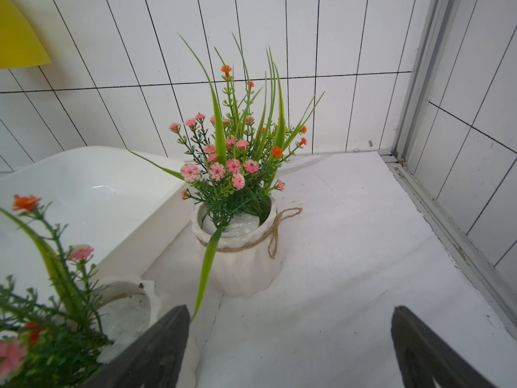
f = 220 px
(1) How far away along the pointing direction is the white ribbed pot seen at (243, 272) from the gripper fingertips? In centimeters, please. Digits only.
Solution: 8.9
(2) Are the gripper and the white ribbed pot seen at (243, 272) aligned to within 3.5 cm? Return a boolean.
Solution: false
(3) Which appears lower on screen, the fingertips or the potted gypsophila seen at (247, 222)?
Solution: the fingertips
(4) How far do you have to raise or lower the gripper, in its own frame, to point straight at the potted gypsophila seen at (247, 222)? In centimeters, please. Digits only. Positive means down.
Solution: 2.7
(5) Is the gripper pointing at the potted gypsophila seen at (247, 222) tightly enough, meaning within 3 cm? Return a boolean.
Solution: false
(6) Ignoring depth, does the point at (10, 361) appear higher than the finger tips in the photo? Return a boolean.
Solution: false
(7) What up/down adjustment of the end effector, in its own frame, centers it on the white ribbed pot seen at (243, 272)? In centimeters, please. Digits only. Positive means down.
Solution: 6.5
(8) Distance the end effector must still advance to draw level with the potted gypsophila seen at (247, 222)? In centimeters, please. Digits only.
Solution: 11.0
